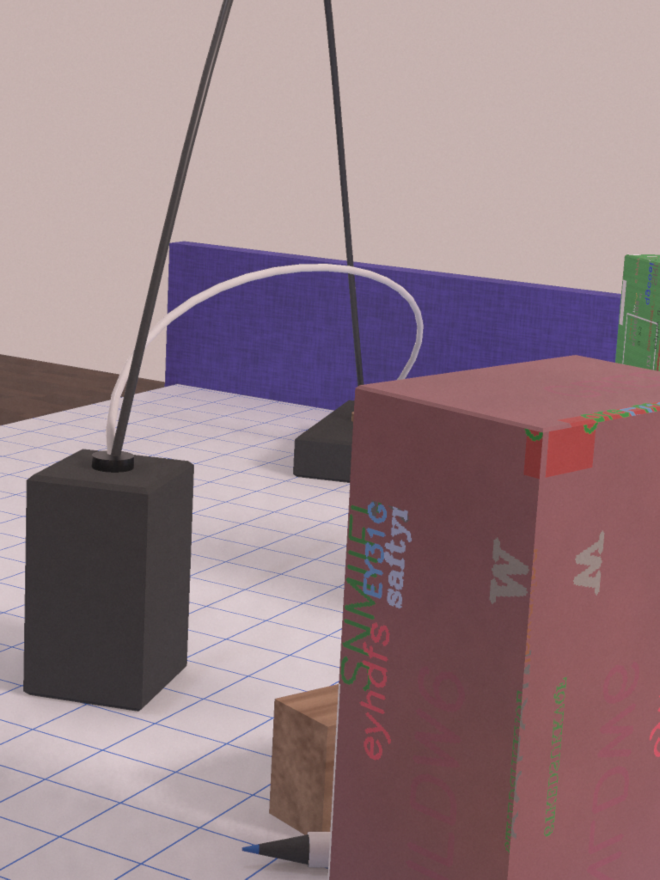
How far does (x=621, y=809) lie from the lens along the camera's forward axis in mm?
463

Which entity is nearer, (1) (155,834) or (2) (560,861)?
(2) (560,861)

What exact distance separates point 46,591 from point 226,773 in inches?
4.30

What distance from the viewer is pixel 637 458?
0.437 m

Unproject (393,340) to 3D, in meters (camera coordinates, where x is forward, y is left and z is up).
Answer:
(1.254, -0.045, 0.070)

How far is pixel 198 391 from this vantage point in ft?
4.368

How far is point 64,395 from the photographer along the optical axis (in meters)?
5.757

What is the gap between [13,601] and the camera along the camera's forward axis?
82.0 cm

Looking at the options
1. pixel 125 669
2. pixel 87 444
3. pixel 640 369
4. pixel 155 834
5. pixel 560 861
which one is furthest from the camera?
pixel 87 444

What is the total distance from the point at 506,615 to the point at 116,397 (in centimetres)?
32.5

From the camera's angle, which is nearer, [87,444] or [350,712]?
[350,712]

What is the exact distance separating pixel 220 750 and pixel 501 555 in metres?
0.269

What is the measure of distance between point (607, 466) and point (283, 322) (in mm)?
880

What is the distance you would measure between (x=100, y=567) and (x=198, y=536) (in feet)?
0.851

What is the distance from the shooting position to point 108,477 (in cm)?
68.8

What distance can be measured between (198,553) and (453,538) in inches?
19.38

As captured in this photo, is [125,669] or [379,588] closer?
[379,588]

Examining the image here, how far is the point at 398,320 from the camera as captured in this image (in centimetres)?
124.9

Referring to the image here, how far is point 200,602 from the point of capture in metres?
0.833

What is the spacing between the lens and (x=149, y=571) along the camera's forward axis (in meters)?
0.685

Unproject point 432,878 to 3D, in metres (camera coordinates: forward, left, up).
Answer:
(0.450, -0.026, -0.112)

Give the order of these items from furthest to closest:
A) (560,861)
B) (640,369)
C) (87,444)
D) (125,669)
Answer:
(87,444) > (125,669) > (640,369) > (560,861)

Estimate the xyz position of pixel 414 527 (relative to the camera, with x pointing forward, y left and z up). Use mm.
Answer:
(440, -21, -22)
